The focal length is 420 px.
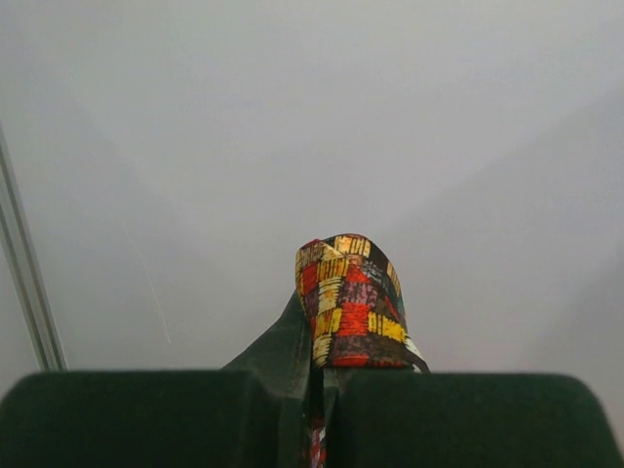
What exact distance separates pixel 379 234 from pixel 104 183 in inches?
17.32

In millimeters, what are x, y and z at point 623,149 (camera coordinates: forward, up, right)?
(569, 119, 439)

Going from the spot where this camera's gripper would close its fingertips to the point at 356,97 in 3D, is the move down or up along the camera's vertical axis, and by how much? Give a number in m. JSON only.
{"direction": "up", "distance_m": 0.210}

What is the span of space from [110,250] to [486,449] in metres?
0.769

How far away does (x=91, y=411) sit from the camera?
0.032 metres

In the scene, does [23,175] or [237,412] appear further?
[23,175]

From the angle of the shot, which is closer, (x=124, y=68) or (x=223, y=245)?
(x=124, y=68)

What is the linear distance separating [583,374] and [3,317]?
0.995m

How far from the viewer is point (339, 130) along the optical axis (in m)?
0.602

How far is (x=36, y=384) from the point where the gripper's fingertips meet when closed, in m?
0.118

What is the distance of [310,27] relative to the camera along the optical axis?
557 mm

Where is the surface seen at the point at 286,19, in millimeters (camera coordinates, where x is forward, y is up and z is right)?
(557, 284, -34)

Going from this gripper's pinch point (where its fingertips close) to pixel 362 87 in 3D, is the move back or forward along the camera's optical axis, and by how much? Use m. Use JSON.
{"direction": "forward", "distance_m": 0.429}

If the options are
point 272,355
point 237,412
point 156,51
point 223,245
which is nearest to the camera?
point 237,412

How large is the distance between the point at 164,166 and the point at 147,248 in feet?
0.482

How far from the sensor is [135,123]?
629 millimetres

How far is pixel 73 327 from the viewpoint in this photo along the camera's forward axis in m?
0.786

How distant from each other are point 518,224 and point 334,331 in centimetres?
61.9

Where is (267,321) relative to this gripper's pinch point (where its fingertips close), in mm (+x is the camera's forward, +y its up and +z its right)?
(589, -133, -81)

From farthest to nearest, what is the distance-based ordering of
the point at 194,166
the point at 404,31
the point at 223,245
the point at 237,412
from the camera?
the point at 223,245, the point at 194,166, the point at 404,31, the point at 237,412

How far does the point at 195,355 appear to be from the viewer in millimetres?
784

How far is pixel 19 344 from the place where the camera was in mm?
743

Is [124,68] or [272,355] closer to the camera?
[272,355]

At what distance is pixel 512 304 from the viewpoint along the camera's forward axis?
678mm

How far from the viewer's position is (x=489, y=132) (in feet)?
1.907

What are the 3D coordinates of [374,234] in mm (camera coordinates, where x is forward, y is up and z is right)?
(656, -1, 99)

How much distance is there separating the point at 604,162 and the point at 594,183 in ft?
0.106
